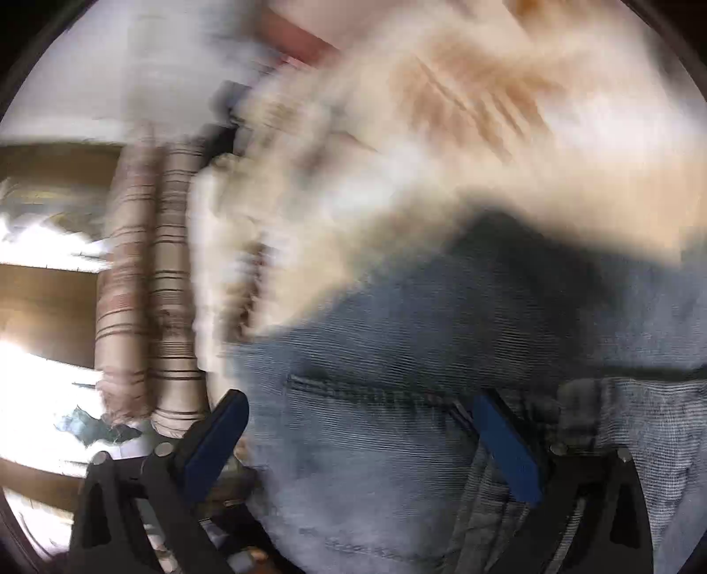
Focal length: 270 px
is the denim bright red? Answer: No, it's a dark blue-grey.
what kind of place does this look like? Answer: indoors, next to a bright window
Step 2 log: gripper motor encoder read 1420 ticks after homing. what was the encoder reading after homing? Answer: 1420 ticks
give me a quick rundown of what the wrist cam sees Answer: A blurry view of dark blue-grey denim in front of the gripper fingers, with cream and tan fluffy-looking fabric behind it and striped curtains by a bright window on the left.
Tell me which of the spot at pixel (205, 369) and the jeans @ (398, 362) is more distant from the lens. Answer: The spot at pixel (205, 369)
